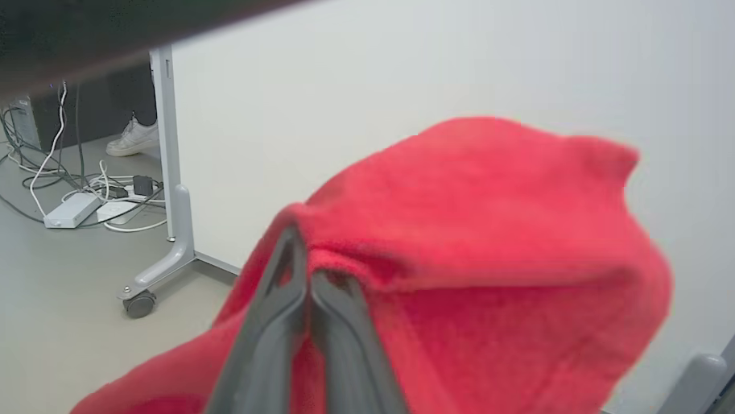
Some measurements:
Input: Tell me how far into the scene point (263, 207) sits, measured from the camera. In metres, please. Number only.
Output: 0.773
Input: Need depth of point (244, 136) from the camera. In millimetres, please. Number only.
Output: 733
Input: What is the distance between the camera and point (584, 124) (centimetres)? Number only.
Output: 53.6
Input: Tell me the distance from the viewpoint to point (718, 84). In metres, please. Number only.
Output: 0.476
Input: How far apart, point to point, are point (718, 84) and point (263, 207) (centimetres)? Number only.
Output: 68.1
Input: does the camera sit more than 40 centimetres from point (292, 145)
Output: yes
